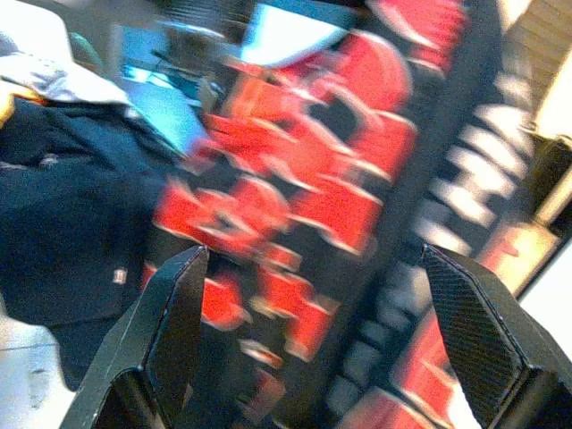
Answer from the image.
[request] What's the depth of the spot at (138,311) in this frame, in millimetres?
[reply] 79 millimetres.
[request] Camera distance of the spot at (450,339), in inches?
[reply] 3.7 inches.
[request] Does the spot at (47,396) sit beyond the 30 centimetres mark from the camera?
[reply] Yes.
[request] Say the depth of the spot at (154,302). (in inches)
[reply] 3.2 inches.
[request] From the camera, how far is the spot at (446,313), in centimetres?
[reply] 9.7 centimetres.
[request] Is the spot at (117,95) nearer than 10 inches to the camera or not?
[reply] No.
